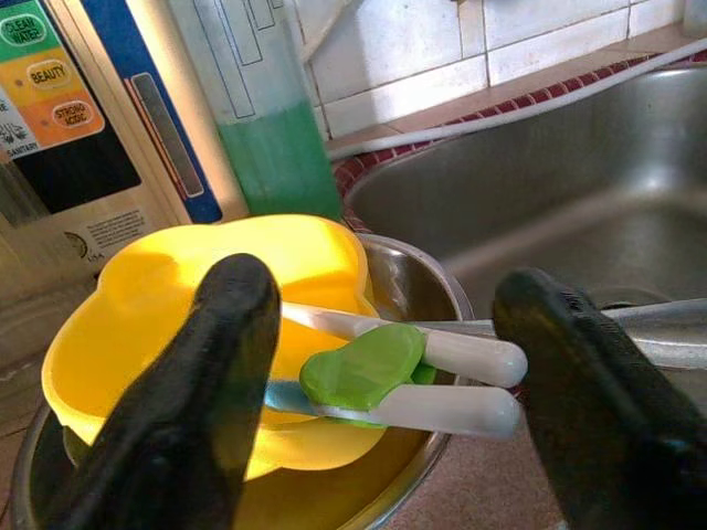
[request] Need the farther of the surface at (325,57) and the surface at (417,257) from the camera.
[reply] the surface at (325,57)
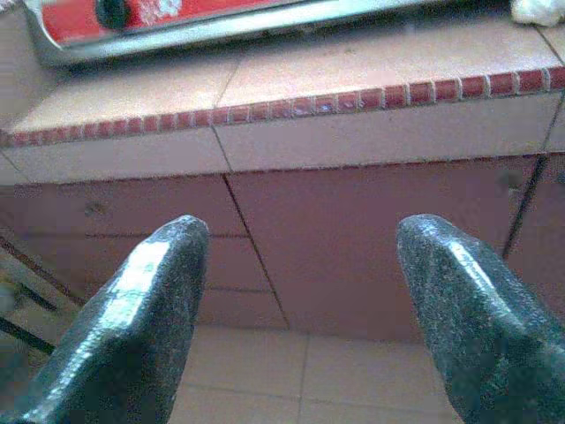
[request] Need the farther of the surface at (17,176) and the surface at (463,54) from the camera.
[reply] the surface at (17,176)
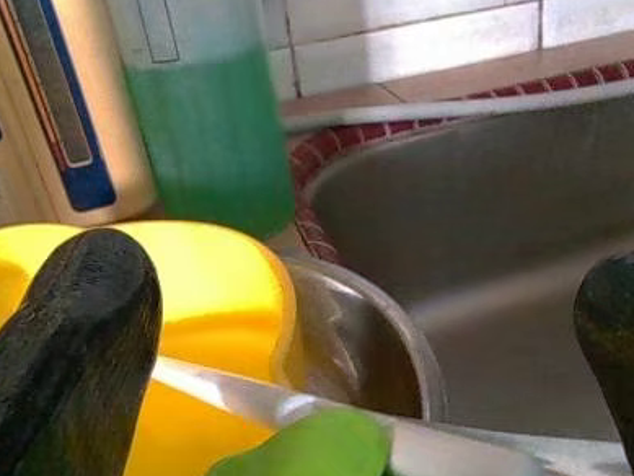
[request] Need the farther of the surface at (391,173) and the surface at (269,471) from the camera.
[reply] the surface at (391,173)
